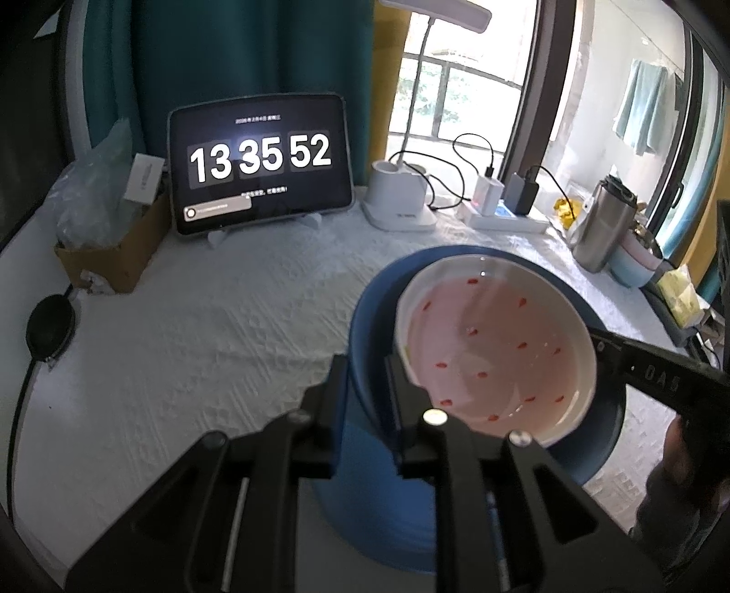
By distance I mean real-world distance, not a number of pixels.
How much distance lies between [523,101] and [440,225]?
398mm

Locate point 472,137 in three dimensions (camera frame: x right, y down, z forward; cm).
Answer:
(86.0, -122.1, 182.7)

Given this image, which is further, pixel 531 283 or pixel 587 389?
pixel 531 283

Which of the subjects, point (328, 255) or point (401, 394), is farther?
point (328, 255)

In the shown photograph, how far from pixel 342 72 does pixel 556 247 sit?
1.480 feet

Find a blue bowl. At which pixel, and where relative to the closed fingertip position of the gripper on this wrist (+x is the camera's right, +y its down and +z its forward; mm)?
(370, 329), offset (4, -18, 1)

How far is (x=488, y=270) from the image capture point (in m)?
0.167

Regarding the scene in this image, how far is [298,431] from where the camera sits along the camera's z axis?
0.235ft

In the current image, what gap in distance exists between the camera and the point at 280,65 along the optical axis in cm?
27.9

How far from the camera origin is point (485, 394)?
15.2 centimetres

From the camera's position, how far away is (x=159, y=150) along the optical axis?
32.4 centimetres

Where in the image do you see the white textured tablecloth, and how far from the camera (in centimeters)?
(205,329), 22.7 centimeters

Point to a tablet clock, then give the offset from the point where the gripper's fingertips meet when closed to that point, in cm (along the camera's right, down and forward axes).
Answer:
[260,162], offset (-13.0, -20.3, 18.3)

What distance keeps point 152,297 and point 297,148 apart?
0.256m

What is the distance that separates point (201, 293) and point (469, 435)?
274 mm

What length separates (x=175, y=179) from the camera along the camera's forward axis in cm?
26.9

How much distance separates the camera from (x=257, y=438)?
0.071 metres

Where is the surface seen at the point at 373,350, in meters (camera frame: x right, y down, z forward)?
(0.005, 0.025, 0.126)

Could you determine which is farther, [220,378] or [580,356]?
[220,378]

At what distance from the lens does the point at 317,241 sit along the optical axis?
0.335 metres
